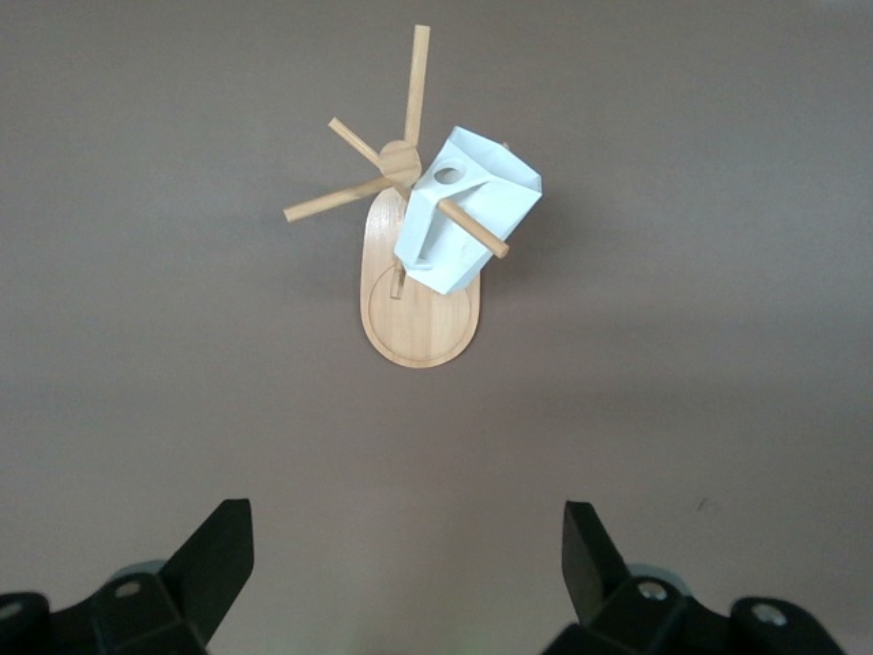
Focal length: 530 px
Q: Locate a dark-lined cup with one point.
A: not in this picture
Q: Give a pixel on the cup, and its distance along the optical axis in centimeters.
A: <476, 206>, 36.5 cm
